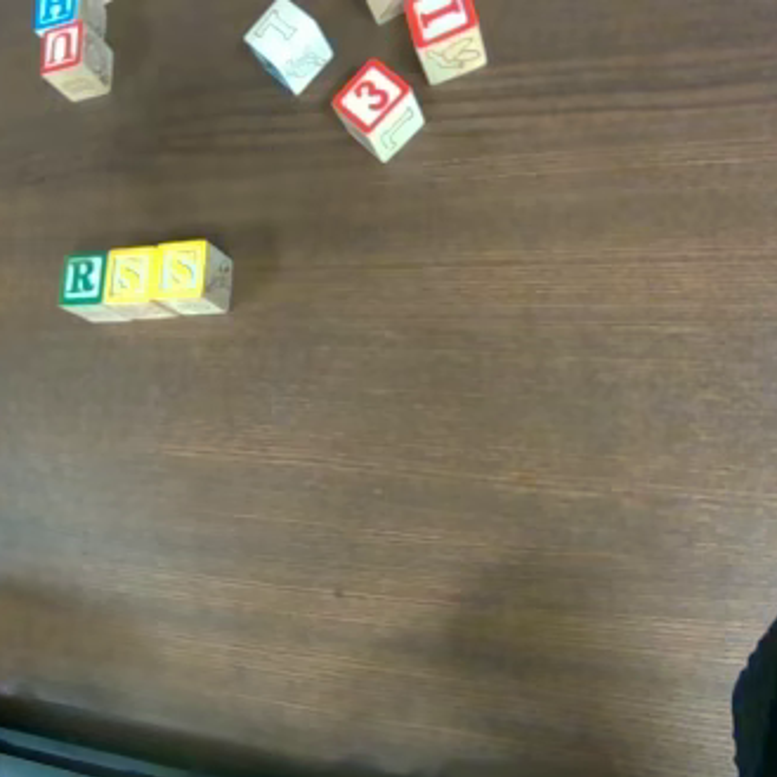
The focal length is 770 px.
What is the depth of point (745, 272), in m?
0.33
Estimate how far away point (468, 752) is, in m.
0.34
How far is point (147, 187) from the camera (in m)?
0.45
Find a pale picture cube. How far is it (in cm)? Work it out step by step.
Pixel: (76, 50)
Edge pixels: (43, 61), (112, 61)
Size in the image = 112 - 43 = 69 px
Physical size ≈ 4.1 cm
Depth = focal length * physical size / size in the image = 770 * 4.1 / 69 = 45.8 cm
